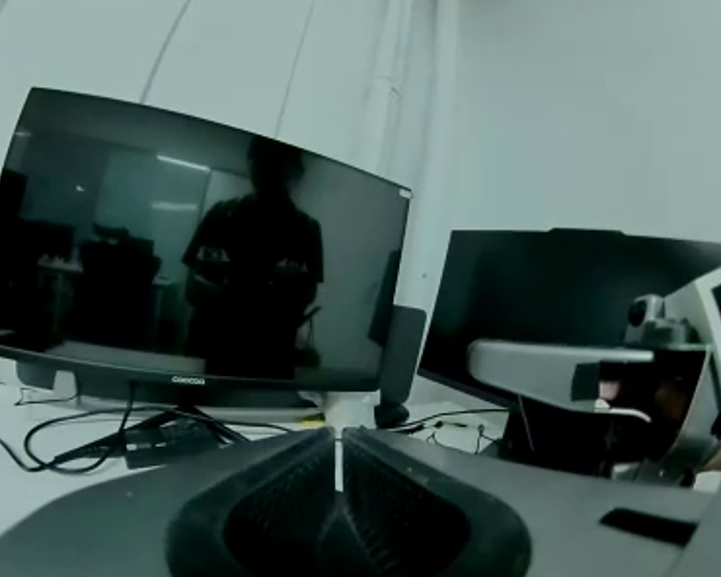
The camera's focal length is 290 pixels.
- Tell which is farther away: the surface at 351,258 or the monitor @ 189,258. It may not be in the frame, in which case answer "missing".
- The surface at 351,258.
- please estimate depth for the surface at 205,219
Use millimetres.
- About 350 millimeters.
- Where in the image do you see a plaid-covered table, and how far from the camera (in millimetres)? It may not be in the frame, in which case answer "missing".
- missing
